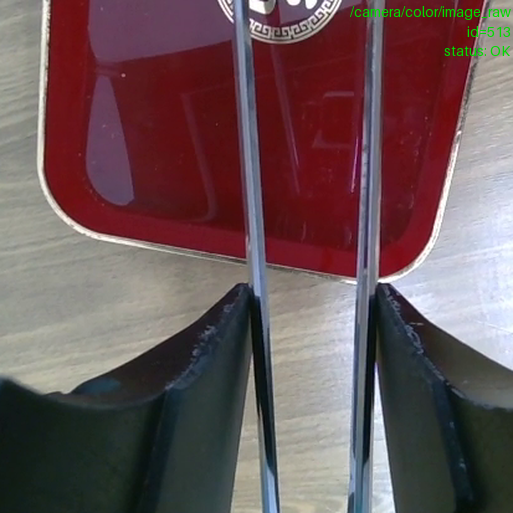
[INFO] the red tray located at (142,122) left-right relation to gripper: Left.
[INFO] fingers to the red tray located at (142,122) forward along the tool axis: 0.09 m.
